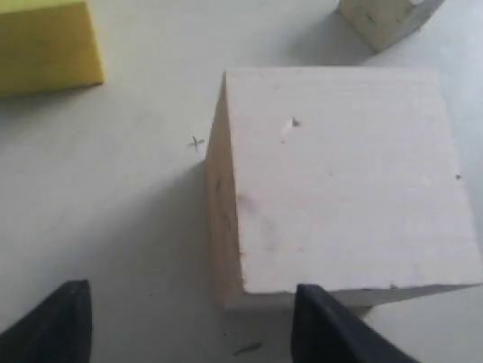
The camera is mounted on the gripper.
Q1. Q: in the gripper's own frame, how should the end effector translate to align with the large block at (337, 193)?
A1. Right 45 millimeters, then up 22 millimeters

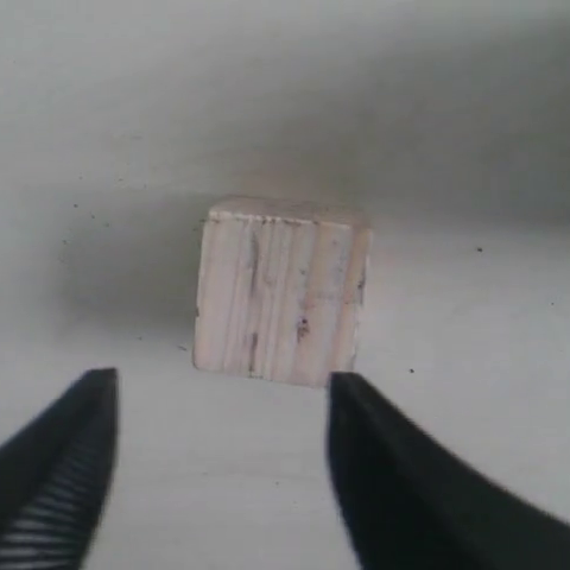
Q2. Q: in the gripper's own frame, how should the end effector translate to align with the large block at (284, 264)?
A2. Right 17 millimeters, then up 10 millimeters

